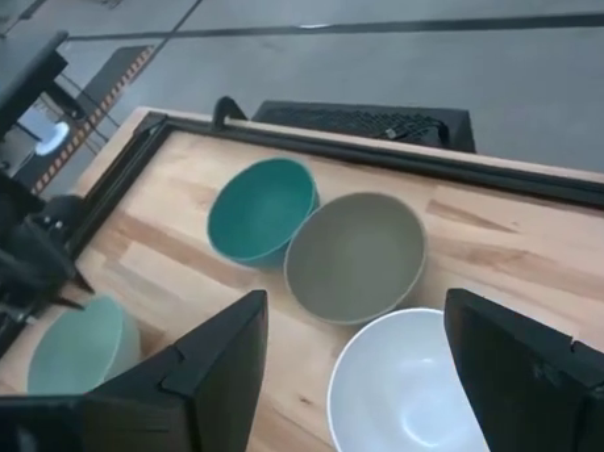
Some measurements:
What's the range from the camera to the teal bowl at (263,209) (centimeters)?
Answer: Approximately 58.5 cm
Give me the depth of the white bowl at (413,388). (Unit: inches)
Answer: Approximately 15.3 in
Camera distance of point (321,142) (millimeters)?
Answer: Approximately 624 mm
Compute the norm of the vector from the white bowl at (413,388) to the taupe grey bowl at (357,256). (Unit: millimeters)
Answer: Approximately 151 mm
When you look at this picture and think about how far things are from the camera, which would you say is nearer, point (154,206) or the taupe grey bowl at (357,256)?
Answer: The taupe grey bowl at (357,256)
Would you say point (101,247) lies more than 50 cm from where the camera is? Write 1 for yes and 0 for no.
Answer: 1
